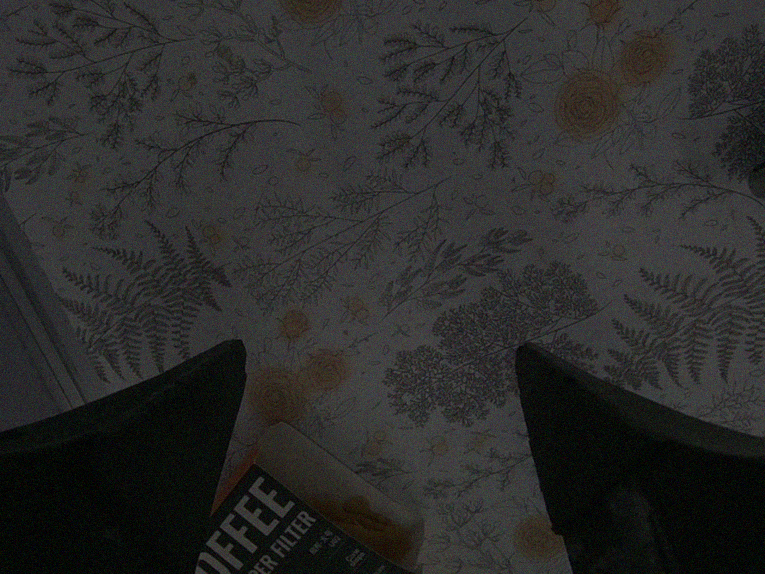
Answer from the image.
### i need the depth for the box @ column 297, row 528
The depth is 28.2 cm.

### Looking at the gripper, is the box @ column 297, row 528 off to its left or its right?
Left, I think.

